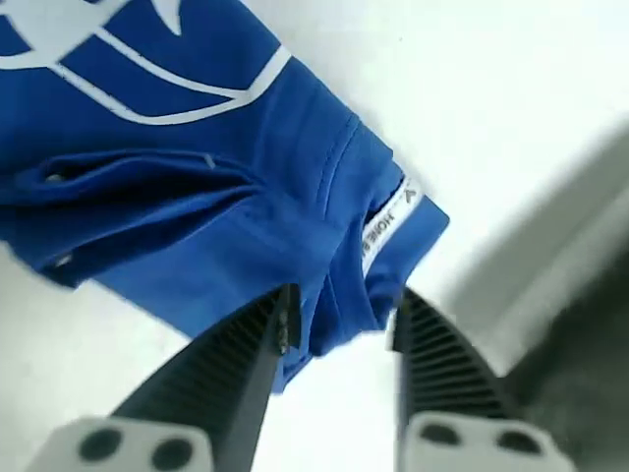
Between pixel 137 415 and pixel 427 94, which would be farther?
pixel 427 94

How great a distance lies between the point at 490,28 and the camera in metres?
0.163

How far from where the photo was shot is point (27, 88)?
0.152m

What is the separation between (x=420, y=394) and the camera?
8.7cm

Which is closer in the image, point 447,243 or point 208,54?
point 208,54

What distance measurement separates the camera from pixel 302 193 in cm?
16.4

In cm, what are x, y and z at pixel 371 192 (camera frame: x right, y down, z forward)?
(1.7, -1.7, 16.6)

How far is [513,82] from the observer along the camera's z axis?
17.0 cm

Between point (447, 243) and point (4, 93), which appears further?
point (447, 243)

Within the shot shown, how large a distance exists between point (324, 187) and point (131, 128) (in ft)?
0.234

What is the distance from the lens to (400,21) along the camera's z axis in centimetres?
16.0

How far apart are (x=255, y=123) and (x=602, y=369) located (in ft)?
0.484

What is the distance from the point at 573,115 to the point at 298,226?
4.62 inches

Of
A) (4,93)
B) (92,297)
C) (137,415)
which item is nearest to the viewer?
(137,415)

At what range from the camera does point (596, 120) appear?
0.177 m

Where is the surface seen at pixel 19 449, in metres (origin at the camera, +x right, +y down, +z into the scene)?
(-0.143, 0.100, 0.206)

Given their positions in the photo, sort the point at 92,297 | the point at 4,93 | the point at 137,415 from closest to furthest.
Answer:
the point at 137,415, the point at 4,93, the point at 92,297

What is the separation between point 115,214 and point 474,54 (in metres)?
0.142

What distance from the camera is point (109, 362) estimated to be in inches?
7.70

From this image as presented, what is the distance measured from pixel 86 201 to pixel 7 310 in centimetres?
7.2

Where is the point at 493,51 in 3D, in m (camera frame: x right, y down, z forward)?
(0.063, -0.069, 0.166)

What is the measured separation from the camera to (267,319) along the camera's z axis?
0.118 meters

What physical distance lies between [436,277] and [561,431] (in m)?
0.072
